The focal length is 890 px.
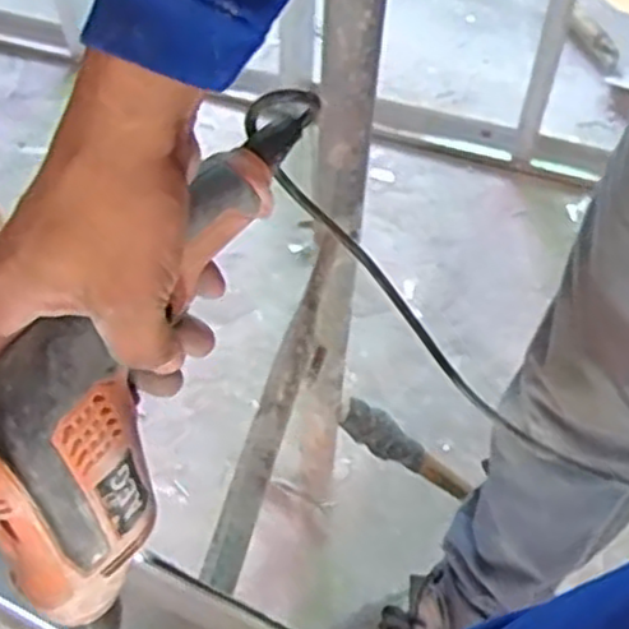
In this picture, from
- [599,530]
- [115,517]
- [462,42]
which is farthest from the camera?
[462,42]

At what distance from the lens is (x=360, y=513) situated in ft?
3.64

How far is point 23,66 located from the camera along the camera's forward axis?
157.0 cm

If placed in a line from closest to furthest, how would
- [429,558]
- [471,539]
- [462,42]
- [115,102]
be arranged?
[115,102] → [471,539] → [429,558] → [462,42]

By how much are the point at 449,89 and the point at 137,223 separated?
131.5 centimetres

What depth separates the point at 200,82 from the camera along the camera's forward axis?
34.0cm

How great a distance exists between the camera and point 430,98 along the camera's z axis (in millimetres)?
1563

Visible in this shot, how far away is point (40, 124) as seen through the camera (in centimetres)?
149.8

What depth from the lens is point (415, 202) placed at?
141.6 centimetres

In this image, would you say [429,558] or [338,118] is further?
[429,558]

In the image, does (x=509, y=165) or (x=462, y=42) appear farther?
(x=462, y=42)

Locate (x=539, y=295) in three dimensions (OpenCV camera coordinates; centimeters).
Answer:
(32.5, -2.8, 128.5)

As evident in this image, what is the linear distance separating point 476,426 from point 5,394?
88.8cm

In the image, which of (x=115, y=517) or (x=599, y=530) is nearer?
(x=115, y=517)

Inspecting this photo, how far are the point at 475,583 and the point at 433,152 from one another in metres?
0.81

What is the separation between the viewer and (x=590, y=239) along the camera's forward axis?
62.3 centimetres

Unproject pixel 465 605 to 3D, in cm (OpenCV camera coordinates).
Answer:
(15.4, 29.7, 89.4)

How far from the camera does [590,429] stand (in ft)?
2.25

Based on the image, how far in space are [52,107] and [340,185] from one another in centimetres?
90.8

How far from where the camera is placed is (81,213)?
330mm

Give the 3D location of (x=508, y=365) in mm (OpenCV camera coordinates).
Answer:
(267, 70, 1218)

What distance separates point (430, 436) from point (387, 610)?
0.26 metres

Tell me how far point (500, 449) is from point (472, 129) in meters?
0.83
